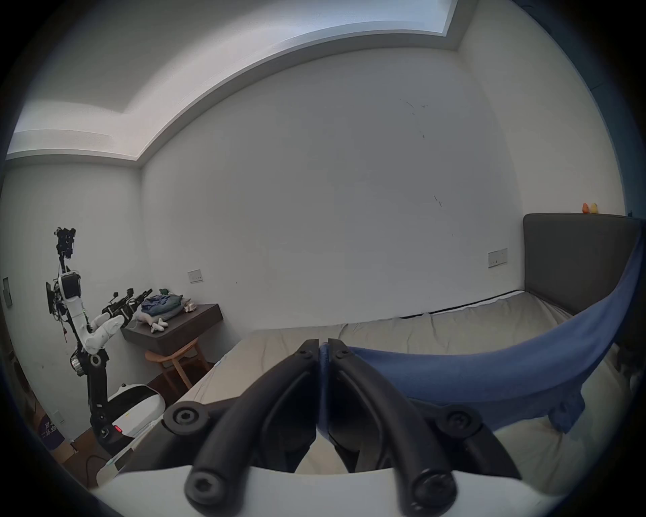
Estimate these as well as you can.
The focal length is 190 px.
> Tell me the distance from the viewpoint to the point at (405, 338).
It's roughly 85.0 centimeters from the lens.
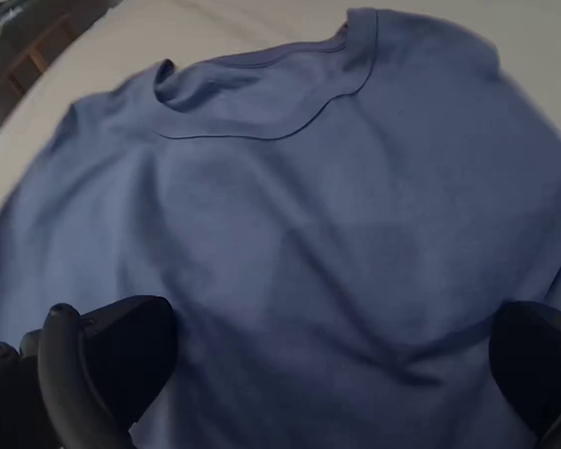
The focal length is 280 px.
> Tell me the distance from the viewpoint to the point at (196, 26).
It's roughly 23.3 centimeters from the lens.
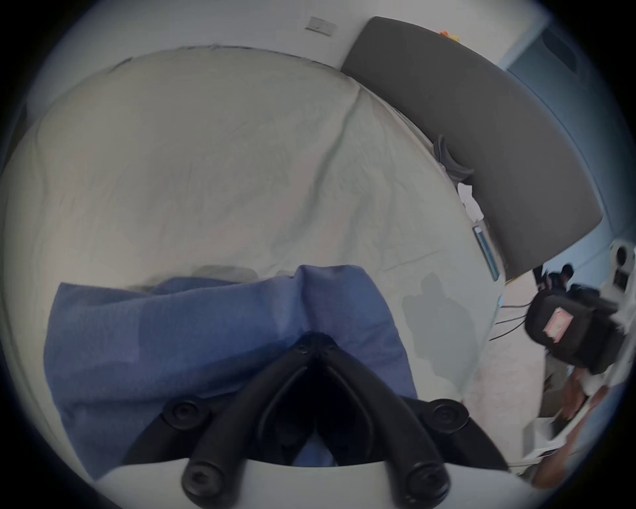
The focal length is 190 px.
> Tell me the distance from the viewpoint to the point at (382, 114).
It's roughly 49.9 centimeters from the lens.
